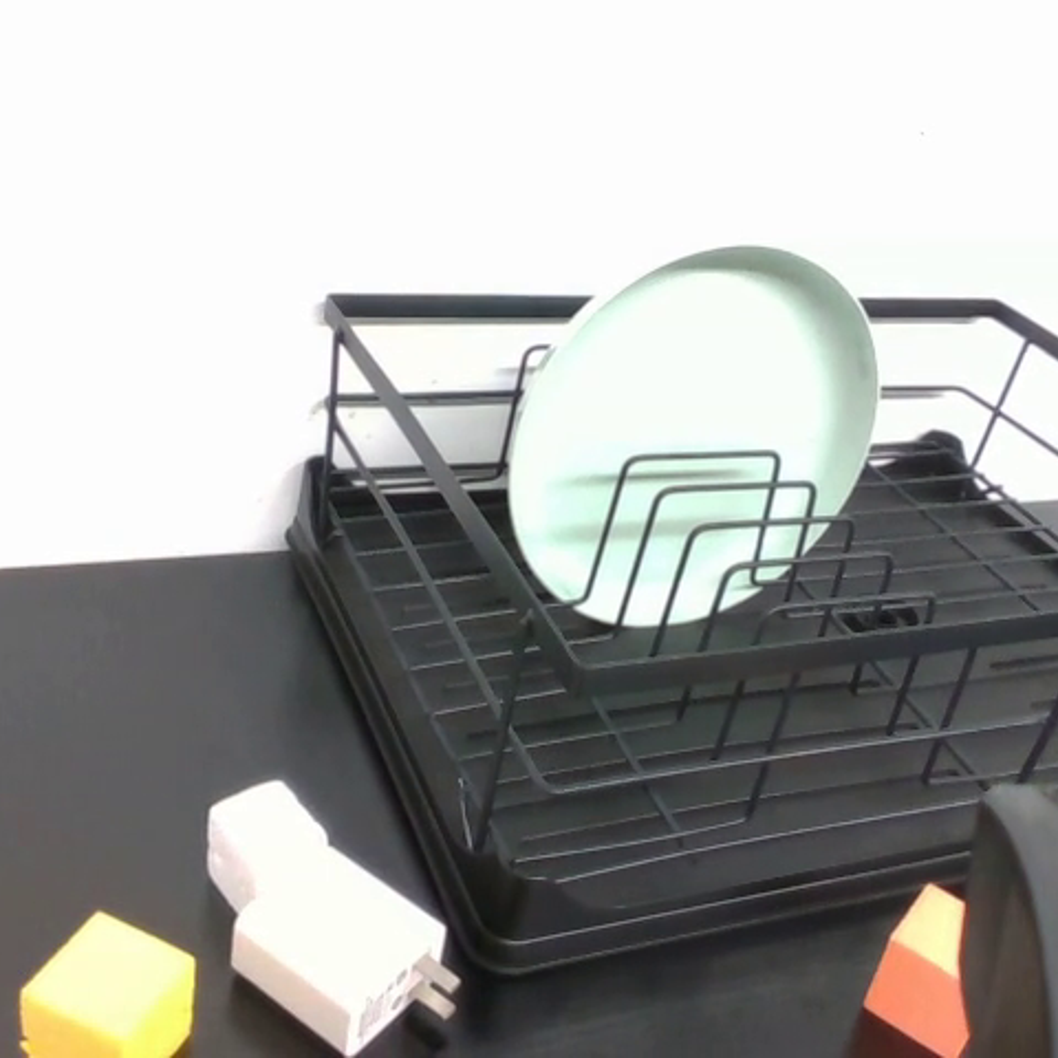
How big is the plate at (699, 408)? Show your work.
Actual size ≈ 19.6 cm
Opposite edges: (563, 600), (820, 267)
Apparent size = √((820 - 563)² + (600 - 267)²) = 421 px
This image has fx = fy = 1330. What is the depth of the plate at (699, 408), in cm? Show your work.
Distance = focal length · actual size / apparent size = 1330 · 19.6 / 421 = 61.9 cm
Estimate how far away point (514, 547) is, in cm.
69.8
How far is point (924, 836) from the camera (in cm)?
56.9
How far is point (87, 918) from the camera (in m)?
0.48
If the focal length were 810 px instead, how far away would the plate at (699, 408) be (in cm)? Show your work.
Distance = focal length · actual size / apparent size = 810 · 19.6 / 421 = 37.7 cm
